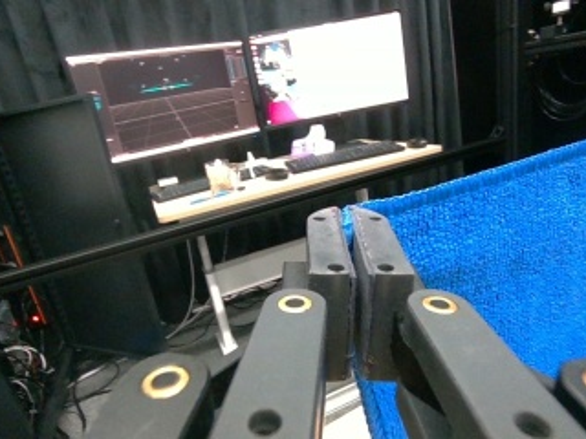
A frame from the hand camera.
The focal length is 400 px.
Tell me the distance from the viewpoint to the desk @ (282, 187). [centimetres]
122.1 cm.
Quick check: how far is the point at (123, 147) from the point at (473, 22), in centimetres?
120.2 cm.
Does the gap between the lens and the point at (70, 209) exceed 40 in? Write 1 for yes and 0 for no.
1
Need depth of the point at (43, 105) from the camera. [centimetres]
132.8 cm.
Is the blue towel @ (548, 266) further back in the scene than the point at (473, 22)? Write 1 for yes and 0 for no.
0
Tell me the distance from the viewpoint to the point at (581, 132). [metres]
1.255 m.
